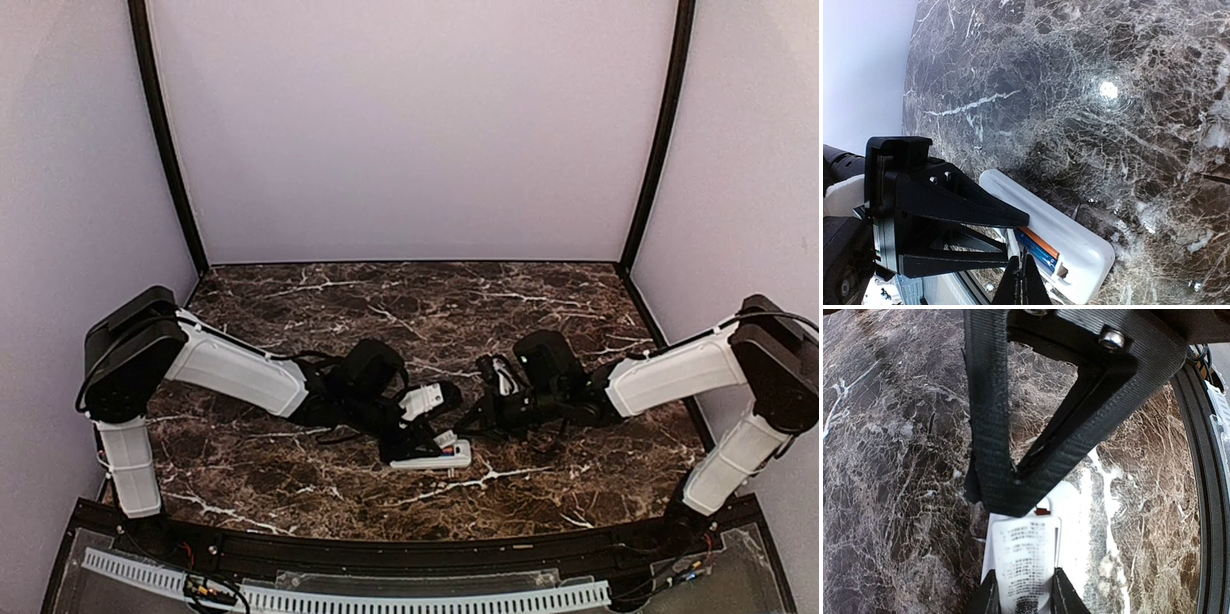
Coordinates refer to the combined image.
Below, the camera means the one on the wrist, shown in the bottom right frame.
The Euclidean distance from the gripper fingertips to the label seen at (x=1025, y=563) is 2.0 centimeters.
